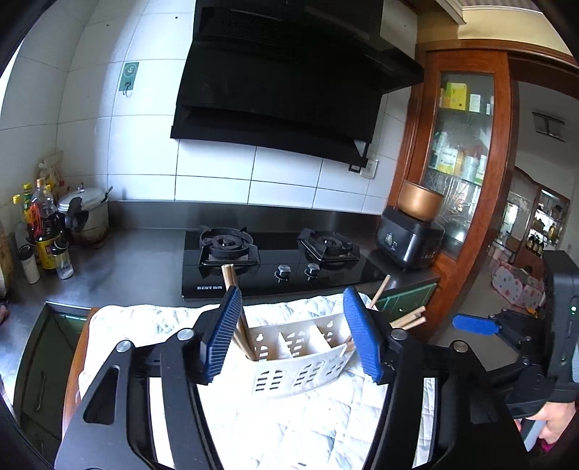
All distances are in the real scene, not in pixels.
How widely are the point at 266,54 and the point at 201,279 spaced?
0.837m

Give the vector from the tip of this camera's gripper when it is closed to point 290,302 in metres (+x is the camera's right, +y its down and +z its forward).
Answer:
(-0.006, 0.157, 0.481)

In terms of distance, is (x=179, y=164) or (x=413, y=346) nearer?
(x=413, y=346)

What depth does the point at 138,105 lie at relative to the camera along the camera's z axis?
0.621m

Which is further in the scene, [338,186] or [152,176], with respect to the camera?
[338,186]

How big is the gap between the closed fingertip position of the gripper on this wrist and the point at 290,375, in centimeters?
22.0

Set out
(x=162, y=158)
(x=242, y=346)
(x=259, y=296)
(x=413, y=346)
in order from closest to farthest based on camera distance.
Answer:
(x=413, y=346) < (x=242, y=346) < (x=259, y=296) < (x=162, y=158)

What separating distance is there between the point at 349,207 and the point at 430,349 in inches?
46.93

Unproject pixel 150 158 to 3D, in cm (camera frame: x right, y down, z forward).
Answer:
(-57.8, -30.9, 74.1)

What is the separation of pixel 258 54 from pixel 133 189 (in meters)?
0.744

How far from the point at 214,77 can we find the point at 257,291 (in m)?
0.757

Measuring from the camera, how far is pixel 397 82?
0.737 metres

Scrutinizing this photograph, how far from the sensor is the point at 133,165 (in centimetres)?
71.8

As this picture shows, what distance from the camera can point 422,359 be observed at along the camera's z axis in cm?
6.5

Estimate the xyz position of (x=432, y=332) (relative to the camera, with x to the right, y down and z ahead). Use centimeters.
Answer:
(78.3, 54.8, 97.8)

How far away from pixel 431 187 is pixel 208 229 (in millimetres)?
1169

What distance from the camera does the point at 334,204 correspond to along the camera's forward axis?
117.0 cm

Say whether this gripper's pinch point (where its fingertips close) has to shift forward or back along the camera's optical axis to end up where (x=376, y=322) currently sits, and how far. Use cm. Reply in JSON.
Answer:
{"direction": "back", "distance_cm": 3.7}

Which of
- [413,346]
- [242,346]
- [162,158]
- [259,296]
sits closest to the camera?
[413,346]

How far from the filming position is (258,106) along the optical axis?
742mm

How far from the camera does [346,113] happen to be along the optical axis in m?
0.878

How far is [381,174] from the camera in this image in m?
1.207

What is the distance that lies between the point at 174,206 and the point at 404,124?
1332mm

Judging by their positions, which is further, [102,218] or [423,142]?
[423,142]

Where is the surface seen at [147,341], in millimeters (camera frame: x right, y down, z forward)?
(-291, 216, 340)

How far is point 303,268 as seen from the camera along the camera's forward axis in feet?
2.602

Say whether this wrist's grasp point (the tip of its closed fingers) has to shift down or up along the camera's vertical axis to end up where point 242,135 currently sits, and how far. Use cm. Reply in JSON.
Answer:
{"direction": "up", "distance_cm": 41.8}
